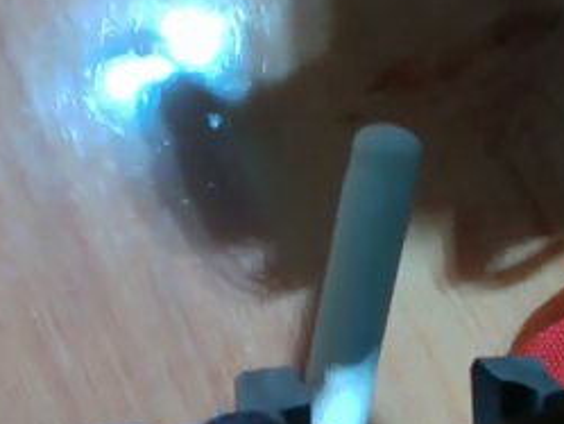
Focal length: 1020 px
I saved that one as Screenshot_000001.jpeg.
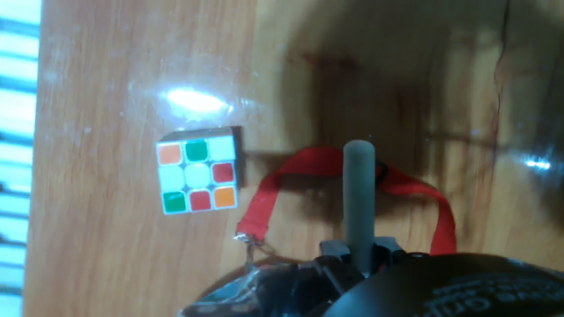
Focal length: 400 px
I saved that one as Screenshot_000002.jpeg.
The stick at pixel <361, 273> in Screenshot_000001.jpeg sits 8 in from the camera.
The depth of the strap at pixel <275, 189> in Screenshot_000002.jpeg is 14 in.
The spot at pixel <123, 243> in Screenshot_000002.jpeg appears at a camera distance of 14 in.
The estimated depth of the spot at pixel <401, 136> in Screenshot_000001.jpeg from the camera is 8 in.
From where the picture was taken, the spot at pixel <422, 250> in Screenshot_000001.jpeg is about 11 in away.
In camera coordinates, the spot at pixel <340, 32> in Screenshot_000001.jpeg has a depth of 11 in.
